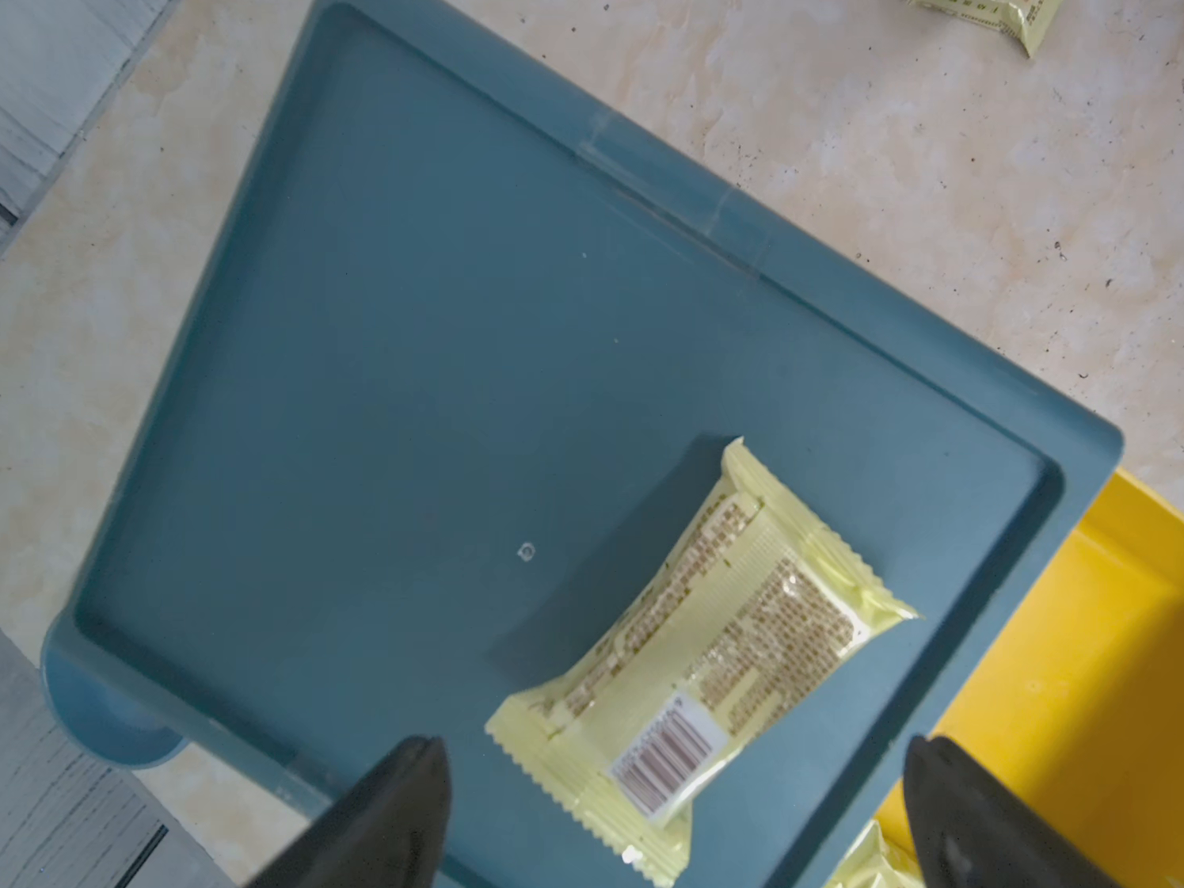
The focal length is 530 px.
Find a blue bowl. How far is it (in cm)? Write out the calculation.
Position in the image: (105, 722)
Edges: (42, 651), (155, 765)
Size in the image = sqrt((155 - 42)^2 + (765 - 651)^2) = 161 px
Physical size ≈ 11.1 cm
Distance from the camera = focal length * physical size / size in the image = 530 * 11.1 / 161 = 36.5 cm
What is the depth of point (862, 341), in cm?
11.5
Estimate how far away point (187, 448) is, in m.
0.131
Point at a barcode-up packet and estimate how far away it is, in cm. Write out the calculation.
Position in the image: (760, 606)
Edges: (569, 811), (826, 526)
Size in the image = sqrt((826 - 569)^2 + (811 - 526)^2) = 384 px
Physical size ≈ 8.1 cm
Distance from the camera = focal length * physical size / size in the image = 530 * 8.1 / 384 = 11.2 cm
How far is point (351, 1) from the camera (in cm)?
11.1
